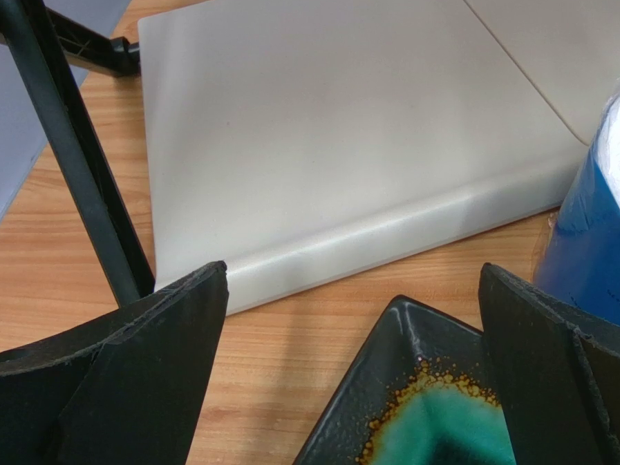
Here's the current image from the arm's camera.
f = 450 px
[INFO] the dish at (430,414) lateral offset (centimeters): 3.3 to the right
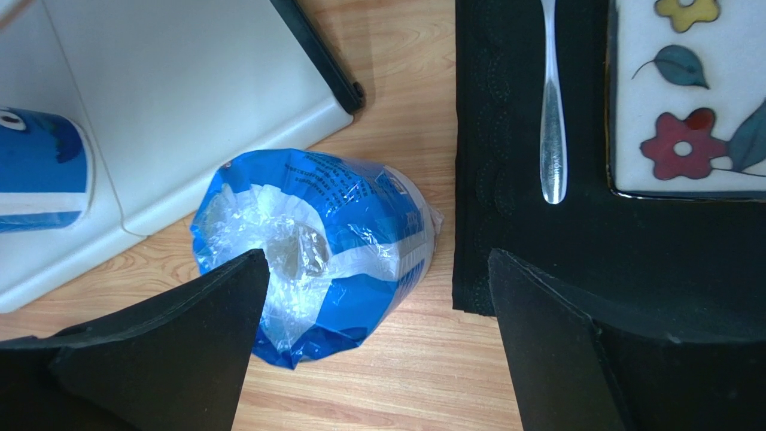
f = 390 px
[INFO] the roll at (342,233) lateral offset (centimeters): 1.6 to the left
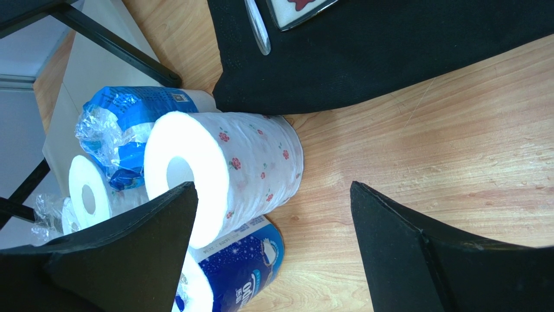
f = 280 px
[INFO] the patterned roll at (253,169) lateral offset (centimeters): 1.5 to the left
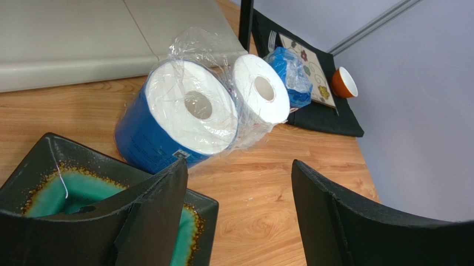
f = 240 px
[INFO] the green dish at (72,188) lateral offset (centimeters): 16.1 to the left
